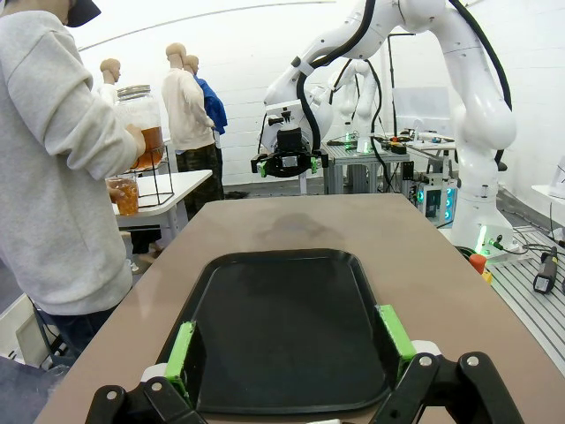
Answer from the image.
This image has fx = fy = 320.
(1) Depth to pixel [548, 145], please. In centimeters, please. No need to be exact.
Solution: 216
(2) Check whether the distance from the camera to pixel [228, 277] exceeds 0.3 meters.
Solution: Yep
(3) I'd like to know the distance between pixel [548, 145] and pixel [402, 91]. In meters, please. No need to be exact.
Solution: 1.51
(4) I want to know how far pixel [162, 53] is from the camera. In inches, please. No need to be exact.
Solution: 141
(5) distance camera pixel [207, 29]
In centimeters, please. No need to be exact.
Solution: 353
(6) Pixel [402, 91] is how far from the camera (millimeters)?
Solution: 2376
